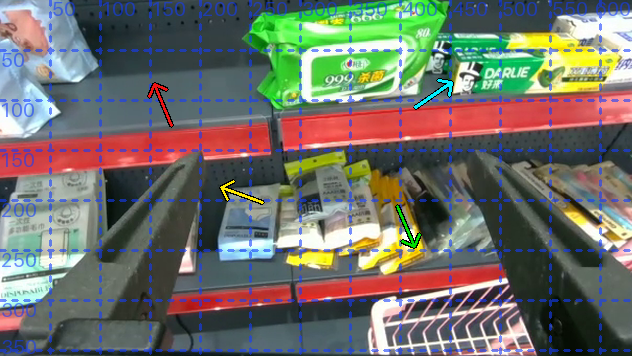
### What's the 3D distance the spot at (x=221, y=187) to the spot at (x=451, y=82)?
About 622 mm.

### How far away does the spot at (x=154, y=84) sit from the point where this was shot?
About 475 mm.

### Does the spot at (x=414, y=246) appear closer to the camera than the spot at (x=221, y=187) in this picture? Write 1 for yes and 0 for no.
1

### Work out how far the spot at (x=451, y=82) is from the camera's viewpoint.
About 416 mm.

